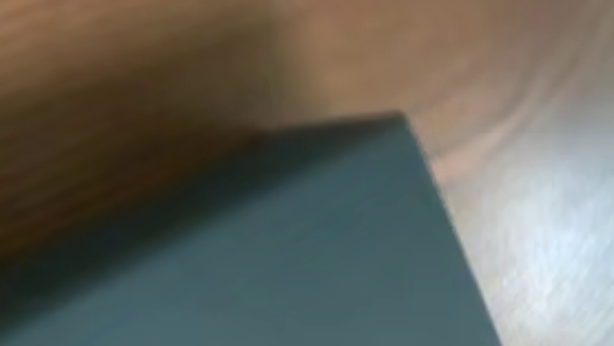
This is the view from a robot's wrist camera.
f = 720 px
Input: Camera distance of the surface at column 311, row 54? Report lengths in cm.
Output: Looks like 33.9 cm.
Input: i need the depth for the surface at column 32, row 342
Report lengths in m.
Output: Roughly 0.174 m from the viewpoint.
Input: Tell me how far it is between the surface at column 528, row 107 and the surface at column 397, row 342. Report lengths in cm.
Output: About 24.4 cm.
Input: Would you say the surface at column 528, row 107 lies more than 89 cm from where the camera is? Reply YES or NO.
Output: NO
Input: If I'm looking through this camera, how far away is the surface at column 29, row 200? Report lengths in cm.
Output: Approximately 25.5 cm.
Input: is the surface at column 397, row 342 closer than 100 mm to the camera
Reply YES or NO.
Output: NO
